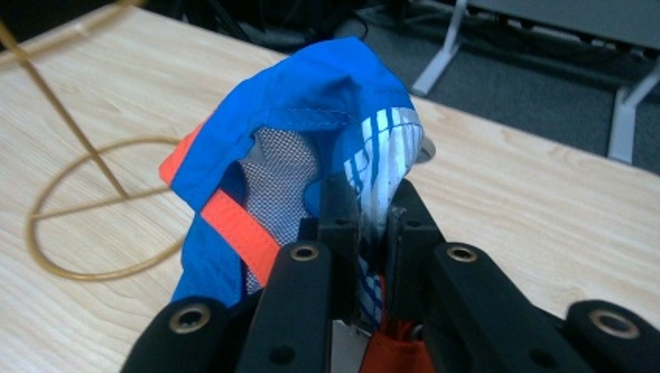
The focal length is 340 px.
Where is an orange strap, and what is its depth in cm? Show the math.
Position in the image: (251, 240)
Endpoints: (230, 246), (259, 222)
Size in the image = sqrt((259 - 230)^2 + (246 - 222)^2) = 38 px
Actual size: about 1.2 cm
Distance from the camera = focal length * actual size / size in the image = 340 * 1.2 / 38 = 10.7 cm
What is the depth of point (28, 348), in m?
0.231
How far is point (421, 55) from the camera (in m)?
1.629
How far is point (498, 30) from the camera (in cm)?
179.8
